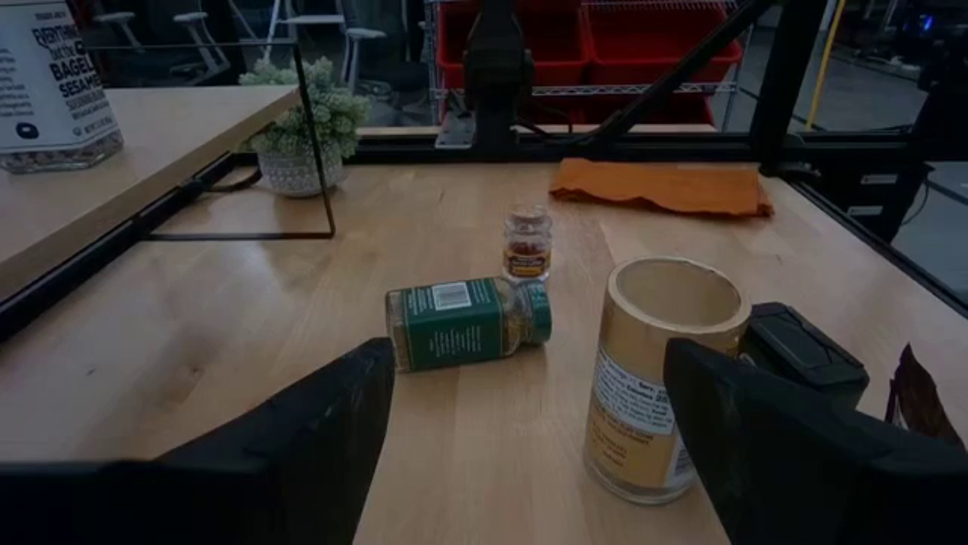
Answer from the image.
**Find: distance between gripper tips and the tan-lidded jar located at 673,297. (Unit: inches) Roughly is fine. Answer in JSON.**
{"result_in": 5}

